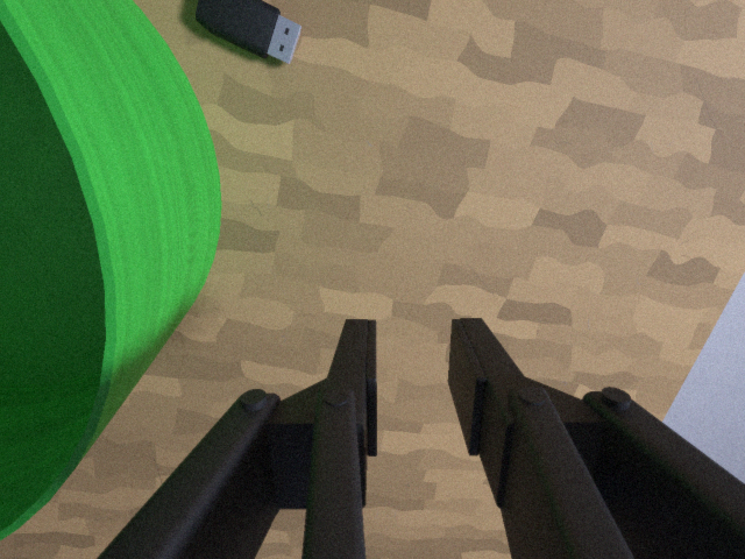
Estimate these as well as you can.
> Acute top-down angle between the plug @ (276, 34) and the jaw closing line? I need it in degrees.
24
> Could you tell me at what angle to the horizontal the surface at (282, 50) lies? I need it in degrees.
1
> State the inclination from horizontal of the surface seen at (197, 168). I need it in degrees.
88
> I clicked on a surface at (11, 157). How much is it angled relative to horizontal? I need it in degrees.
0
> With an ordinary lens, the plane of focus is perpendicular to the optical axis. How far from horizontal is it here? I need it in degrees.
21
